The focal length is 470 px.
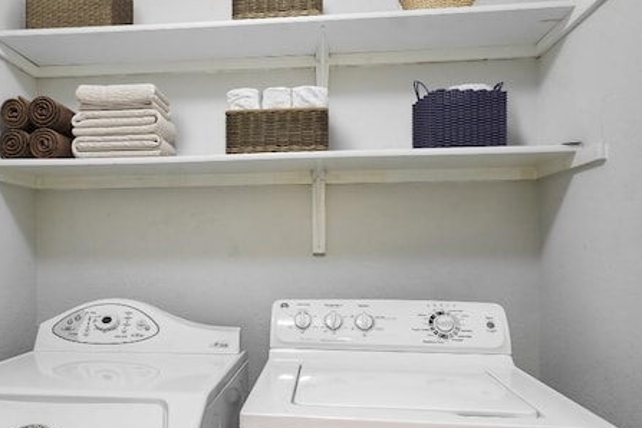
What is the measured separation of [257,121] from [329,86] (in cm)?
44

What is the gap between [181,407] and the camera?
0.97 m

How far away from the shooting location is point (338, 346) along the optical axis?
1432 millimetres

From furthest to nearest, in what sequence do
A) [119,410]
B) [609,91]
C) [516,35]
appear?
[516,35]
[609,91]
[119,410]

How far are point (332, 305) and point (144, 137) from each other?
0.81 meters

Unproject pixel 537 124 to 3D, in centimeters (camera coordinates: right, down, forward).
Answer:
(77, -32, 182)

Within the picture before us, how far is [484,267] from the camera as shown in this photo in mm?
1789

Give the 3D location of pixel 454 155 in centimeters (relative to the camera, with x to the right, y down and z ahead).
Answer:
(40, -17, 151)

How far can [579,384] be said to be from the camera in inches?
57.1

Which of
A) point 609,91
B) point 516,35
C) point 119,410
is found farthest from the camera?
point 516,35

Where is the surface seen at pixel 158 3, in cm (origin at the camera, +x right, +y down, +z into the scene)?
(-64, -82, 185)

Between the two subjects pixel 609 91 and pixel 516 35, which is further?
pixel 516 35

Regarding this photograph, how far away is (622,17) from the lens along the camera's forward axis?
1287 millimetres

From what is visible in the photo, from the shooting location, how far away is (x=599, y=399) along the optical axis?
4.37ft

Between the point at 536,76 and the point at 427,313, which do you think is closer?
the point at 427,313

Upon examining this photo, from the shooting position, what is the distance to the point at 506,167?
1.77m

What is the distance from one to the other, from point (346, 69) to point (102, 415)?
1422mm

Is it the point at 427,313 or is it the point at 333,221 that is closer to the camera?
the point at 427,313

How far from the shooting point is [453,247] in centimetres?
179

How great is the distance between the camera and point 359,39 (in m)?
1.69

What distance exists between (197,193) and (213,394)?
90cm

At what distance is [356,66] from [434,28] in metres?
0.31

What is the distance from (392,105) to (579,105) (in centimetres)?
59
